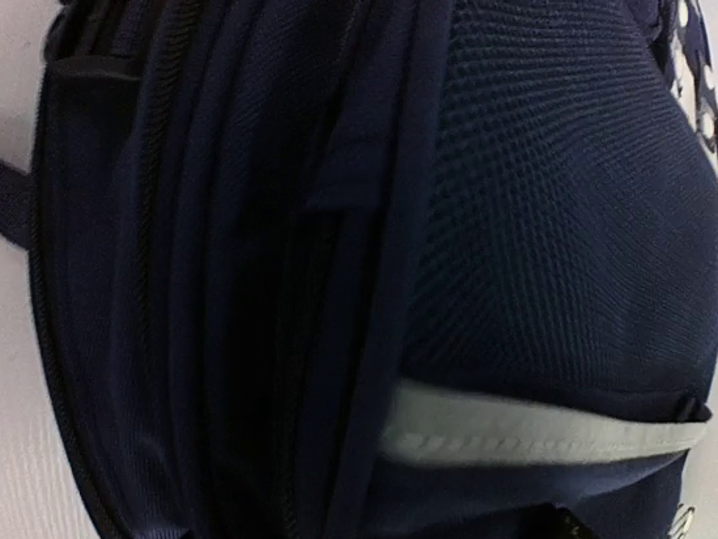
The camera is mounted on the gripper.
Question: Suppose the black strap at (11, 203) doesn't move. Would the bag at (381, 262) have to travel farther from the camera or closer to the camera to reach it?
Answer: farther

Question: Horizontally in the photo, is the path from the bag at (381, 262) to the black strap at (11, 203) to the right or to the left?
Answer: left

